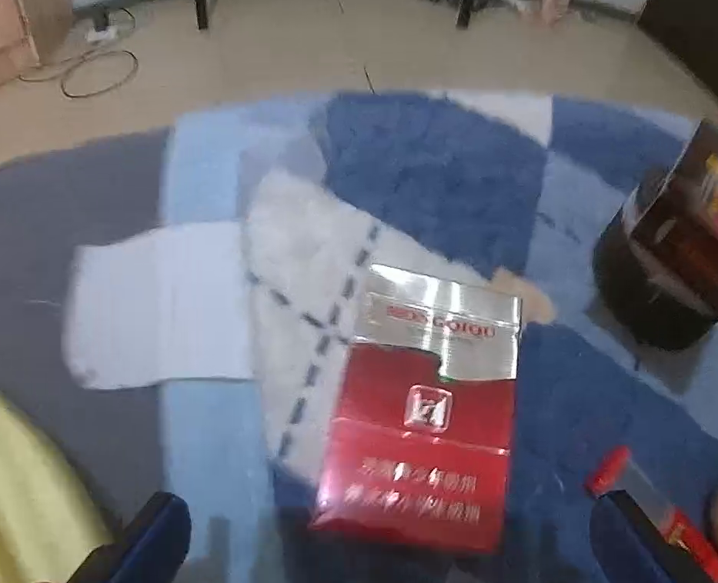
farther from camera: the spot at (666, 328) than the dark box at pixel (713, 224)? Yes.
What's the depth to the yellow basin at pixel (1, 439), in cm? 12.4
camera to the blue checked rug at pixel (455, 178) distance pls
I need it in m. 0.210
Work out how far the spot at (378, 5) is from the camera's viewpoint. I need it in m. 1.544
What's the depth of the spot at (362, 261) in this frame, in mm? 178
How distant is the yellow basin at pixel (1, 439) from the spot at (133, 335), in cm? 6.7
